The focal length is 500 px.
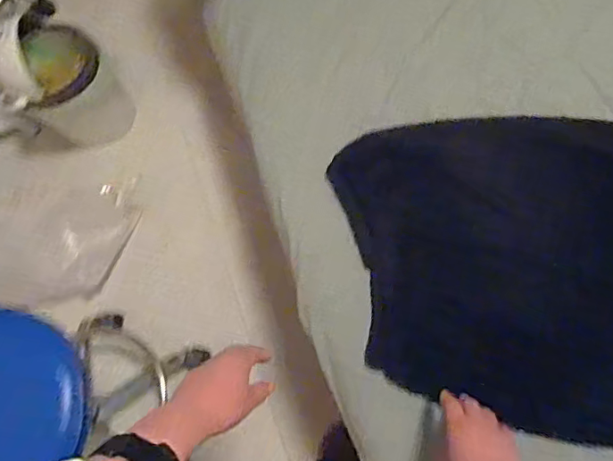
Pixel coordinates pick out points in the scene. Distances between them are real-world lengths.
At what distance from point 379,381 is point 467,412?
6.91 inches

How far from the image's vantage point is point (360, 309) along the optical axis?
0.780 metres

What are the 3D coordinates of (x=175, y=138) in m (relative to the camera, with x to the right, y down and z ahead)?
(-0.362, -0.266, 1.470)

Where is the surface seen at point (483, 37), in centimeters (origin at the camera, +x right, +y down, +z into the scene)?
(34.8, -38.0, 91.4)

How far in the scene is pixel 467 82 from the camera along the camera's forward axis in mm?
902

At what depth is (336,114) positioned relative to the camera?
877mm

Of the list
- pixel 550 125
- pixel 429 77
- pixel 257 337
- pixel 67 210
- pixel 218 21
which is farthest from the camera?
pixel 67 210

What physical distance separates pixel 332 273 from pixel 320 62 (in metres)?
0.385

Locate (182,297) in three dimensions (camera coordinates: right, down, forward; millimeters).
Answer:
(-309, 161, 1401)

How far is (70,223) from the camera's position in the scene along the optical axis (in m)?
1.454

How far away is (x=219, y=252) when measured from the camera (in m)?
1.420

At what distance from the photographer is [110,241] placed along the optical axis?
142.9 centimetres

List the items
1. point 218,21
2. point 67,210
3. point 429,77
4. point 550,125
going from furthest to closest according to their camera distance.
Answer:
point 67,210, point 218,21, point 429,77, point 550,125

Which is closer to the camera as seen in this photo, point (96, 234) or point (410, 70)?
point (410, 70)

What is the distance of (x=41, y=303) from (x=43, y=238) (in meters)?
0.180

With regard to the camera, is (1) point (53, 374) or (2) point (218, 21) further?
(2) point (218, 21)

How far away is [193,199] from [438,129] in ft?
2.656

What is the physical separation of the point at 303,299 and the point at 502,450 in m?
0.359

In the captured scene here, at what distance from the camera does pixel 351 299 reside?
793 mm

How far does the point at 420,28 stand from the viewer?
93.3cm

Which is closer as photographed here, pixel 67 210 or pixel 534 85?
pixel 534 85

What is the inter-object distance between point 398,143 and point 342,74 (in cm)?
18.4

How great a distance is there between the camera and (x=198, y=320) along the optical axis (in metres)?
1.377
